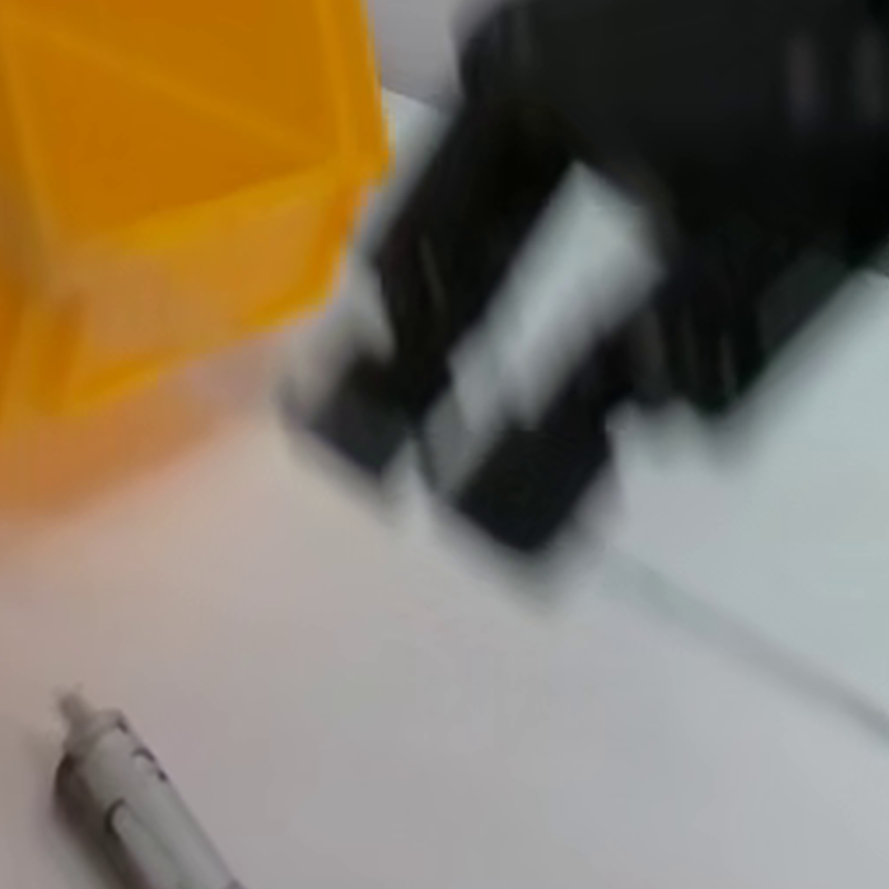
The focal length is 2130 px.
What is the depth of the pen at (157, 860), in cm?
29.2
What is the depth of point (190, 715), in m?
0.361
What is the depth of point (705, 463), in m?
0.542
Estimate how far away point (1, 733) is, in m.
0.340
